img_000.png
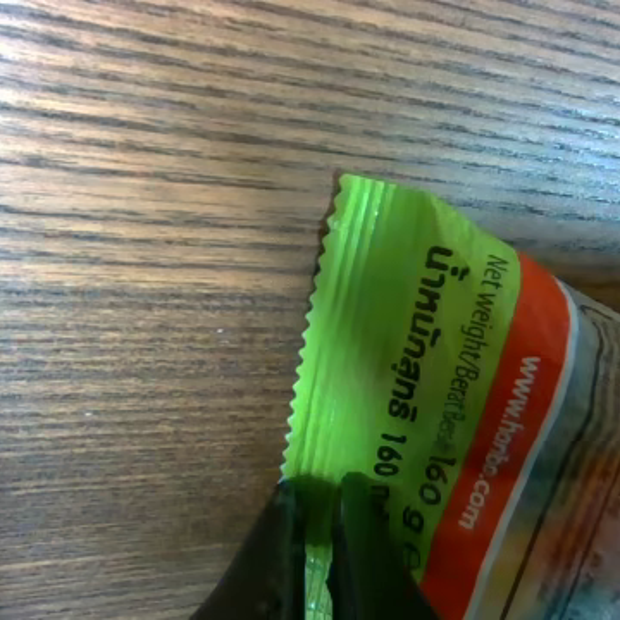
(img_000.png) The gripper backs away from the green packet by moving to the left.
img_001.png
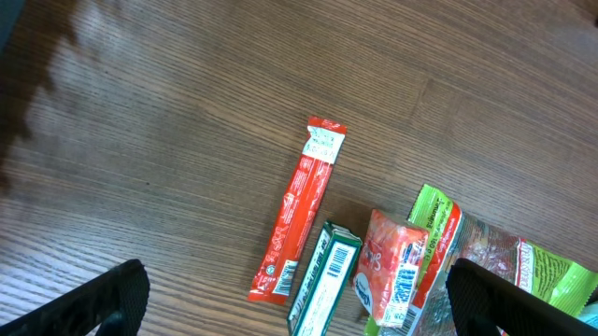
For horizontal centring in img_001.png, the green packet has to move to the left.
